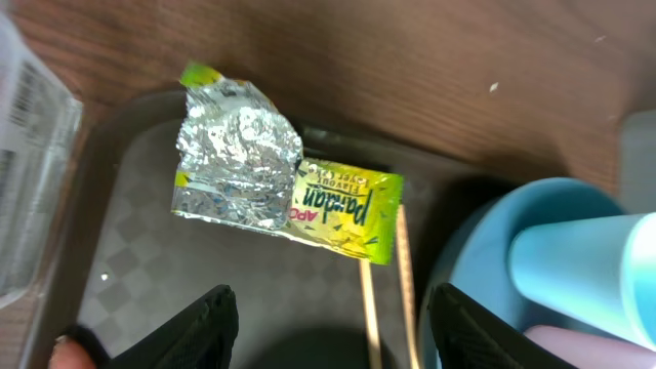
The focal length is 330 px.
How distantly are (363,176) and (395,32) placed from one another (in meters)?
0.114

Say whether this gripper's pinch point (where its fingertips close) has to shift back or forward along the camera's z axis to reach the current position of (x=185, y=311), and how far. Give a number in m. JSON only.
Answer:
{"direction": "back", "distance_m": 0.019}

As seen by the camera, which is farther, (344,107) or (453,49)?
(453,49)

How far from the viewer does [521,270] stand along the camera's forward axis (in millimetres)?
238

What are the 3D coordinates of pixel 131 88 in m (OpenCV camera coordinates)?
(-0.108, -0.052, 0.179)

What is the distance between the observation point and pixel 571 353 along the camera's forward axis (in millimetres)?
210

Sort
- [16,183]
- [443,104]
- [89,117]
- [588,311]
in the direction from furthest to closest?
[443,104] → [588,311] → [89,117] → [16,183]

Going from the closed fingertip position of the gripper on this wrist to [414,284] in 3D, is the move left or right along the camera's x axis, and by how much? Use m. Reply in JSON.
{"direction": "right", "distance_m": 0.057}

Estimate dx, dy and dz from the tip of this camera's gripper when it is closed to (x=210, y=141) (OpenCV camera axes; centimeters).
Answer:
(-5.7, -5.5, 6.5)

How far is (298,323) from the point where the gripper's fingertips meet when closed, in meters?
0.114

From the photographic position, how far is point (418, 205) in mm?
231

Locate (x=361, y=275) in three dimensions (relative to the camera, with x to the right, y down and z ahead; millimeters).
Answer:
(19, 57, 212)

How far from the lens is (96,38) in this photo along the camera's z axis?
0.176 metres

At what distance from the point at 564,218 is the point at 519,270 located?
54 millimetres

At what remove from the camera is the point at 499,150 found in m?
0.264

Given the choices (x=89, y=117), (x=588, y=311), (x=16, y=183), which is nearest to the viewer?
(x=16, y=183)

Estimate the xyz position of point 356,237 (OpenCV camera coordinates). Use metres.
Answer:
(0.014, 0.030, 0.193)

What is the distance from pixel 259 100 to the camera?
16.1 cm

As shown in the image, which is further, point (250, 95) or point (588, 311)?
point (588, 311)

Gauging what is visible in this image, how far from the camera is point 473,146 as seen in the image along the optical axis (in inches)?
10.03

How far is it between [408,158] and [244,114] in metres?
0.121

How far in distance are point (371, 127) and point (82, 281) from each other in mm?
184

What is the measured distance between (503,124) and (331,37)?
0.155 metres

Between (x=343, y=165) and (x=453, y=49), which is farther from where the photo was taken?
(x=453, y=49)

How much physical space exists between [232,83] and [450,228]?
174mm

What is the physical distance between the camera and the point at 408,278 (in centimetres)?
22.0

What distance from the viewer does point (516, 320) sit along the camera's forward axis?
0.824ft
